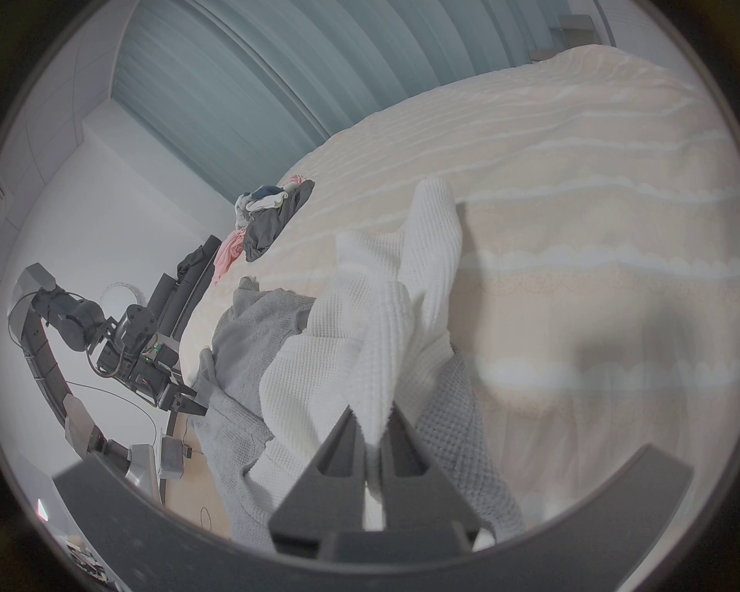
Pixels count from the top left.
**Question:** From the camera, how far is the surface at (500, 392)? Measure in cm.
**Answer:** 9.8 cm

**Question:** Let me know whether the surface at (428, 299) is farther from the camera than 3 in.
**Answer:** yes

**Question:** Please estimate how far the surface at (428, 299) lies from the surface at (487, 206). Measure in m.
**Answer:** 0.125 m

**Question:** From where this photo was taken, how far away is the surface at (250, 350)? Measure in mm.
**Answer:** 262 mm

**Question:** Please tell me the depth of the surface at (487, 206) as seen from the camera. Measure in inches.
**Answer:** 6.3 in

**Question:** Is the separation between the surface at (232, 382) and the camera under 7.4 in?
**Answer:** no

